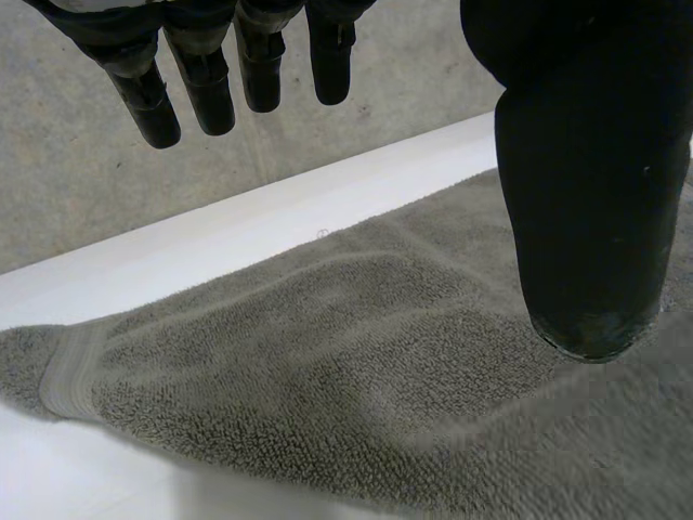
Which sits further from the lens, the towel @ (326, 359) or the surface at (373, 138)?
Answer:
The surface at (373, 138).
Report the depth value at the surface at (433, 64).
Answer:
811 millimetres.
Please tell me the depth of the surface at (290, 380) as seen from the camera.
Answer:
241 millimetres.
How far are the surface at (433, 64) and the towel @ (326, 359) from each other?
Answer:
734 millimetres.
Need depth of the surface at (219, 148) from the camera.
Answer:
693 millimetres.
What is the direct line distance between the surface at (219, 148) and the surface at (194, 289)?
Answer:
383 millimetres.
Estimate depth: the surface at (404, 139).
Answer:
834 millimetres.
